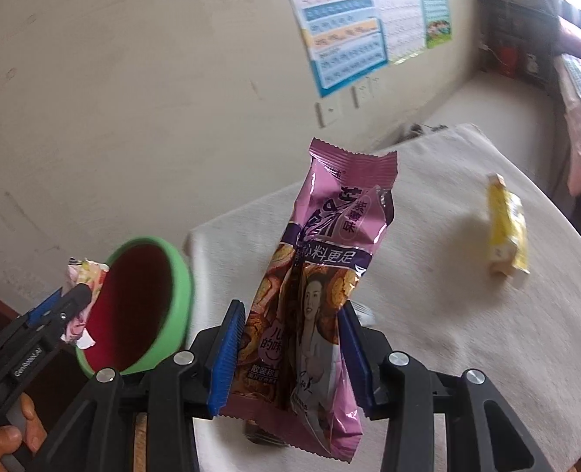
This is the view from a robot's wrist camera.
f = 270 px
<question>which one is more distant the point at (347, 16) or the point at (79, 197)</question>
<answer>the point at (347, 16)</answer>
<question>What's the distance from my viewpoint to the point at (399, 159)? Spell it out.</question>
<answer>thirty-nine centimetres</answer>
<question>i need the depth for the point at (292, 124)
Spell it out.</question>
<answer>seventy-one centimetres</answer>
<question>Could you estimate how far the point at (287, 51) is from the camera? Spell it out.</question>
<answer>fifty-seven centimetres</answer>
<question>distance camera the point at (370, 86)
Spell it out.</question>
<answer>eighty-two centimetres</answer>
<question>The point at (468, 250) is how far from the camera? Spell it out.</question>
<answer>twenty-seven centimetres</answer>
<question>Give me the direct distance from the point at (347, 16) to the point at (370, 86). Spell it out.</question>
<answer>twenty-nine centimetres</answer>
